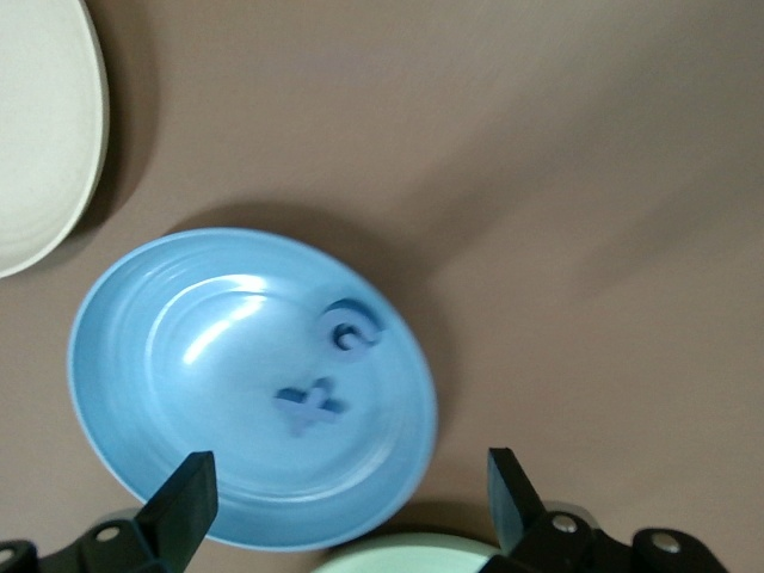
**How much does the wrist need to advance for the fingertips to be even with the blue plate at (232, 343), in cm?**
9.2 centimetres

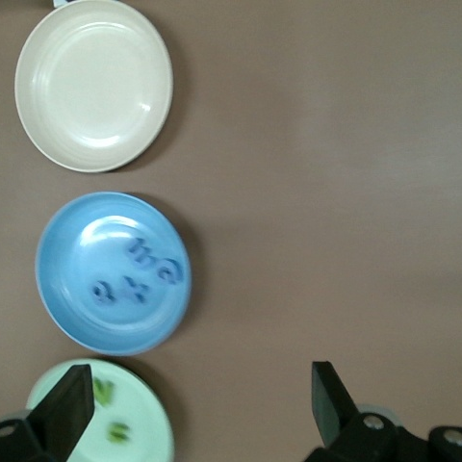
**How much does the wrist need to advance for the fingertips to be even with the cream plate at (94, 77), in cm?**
31.4 centimetres

